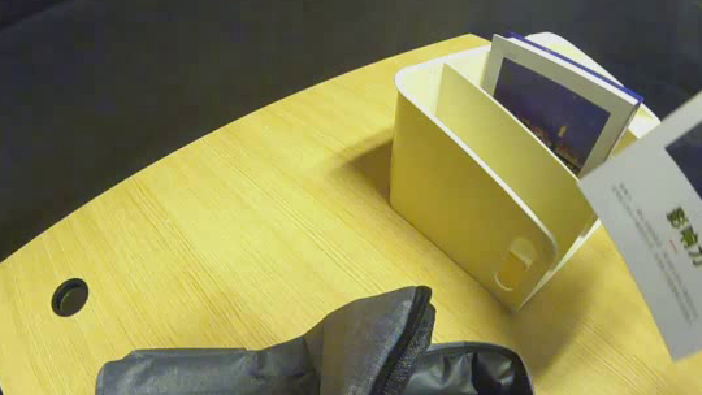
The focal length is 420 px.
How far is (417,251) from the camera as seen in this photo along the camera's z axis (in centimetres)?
48.4

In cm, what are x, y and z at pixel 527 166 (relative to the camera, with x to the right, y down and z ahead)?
(18.7, -4.3, 41.7)

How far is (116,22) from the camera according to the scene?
375 millimetres

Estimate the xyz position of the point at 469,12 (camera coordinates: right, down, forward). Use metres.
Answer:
(0.255, -0.474, 0.809)

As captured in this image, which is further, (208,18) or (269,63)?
(269,63)

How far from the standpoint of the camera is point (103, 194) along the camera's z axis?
0.554m

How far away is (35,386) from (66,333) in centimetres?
8.8

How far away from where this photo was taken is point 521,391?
294 millimetres

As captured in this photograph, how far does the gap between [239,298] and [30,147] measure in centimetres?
34.2

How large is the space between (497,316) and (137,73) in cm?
53.7

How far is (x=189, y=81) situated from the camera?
0.525 m

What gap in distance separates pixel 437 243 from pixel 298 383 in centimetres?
25.0

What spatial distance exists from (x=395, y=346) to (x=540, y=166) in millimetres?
339

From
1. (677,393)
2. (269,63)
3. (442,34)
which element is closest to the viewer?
(677,393)

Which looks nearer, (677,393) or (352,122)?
(677,393)

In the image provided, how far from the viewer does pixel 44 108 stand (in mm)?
380

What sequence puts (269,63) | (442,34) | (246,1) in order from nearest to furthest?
(246,1), (269,63), (442,34)

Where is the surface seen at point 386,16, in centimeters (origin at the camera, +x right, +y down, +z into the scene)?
(6.5, -38.1, 69.4)

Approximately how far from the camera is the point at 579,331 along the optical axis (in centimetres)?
40.1

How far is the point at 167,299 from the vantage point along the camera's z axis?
1.409 ft

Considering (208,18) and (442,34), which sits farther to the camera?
(442,34)

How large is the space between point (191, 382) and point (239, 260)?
0.596 feet

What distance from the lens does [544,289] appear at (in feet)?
1.458
